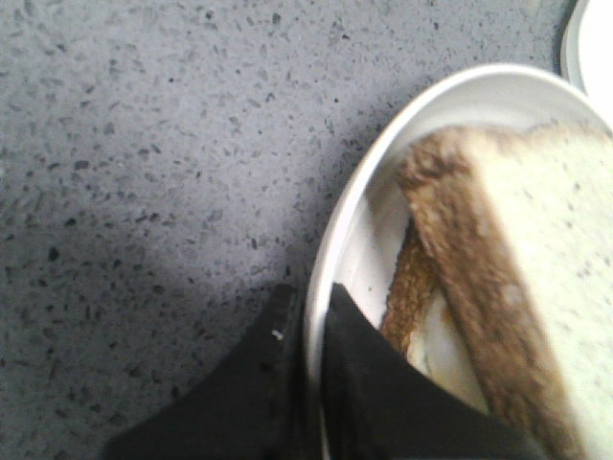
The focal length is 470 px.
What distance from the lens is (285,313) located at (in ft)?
0.34

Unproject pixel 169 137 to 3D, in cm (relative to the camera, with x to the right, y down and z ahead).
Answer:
(-3.3, -1.7, 11.3)

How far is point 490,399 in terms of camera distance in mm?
127

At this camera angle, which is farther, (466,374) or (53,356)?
(466,374)

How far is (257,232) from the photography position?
12.5cm

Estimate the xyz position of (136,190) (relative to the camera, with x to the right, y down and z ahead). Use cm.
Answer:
(-3.9, -0.4, 10.8)

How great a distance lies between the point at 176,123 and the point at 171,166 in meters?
0.01

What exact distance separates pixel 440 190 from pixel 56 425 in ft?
0.35

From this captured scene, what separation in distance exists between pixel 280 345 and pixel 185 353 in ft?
0.11

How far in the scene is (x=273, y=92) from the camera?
0.13m

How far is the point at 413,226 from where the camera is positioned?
6.00 inches

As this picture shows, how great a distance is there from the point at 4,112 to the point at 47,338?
0.05 metres

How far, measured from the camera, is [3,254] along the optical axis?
9.2cm

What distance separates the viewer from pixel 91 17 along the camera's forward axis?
105 mm

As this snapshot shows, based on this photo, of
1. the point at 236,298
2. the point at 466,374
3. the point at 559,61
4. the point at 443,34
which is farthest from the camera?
the point at 559,61

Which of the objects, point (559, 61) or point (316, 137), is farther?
point (559, 61)

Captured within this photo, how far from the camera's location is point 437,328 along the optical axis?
147 millimetres

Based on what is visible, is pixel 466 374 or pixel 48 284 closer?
pixel 48 284

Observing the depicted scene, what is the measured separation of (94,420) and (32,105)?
67 millimetres

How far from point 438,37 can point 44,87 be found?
13.3cm

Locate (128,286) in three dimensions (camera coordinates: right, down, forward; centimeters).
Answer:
(-4.0, 1.7, 10.5)

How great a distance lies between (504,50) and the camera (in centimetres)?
19.8

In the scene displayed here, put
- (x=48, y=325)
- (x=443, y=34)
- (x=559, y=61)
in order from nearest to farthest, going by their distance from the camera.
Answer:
1. (x=48, y=325)
2. (x=443, y=34)
3. (x=559, y=61)
